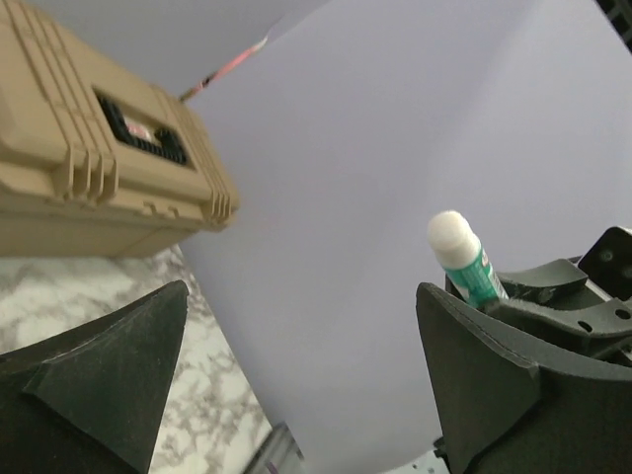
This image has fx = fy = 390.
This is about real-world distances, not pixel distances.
The straight-line distance between the spot at (183,444) and the spot at (149,60) is 68.8 cm.
Between the spot at (127,282) and the spot at (339,178), the nearer to the camera turns out to be the spot at (127,282).
Between the spot at (183,444) and the spot at (365,111), the object deeper in the scene is the spot at (365,111).
Measured point to point, the spot at (209,52) and the spot at (127,282) are 50.3 cm apart.
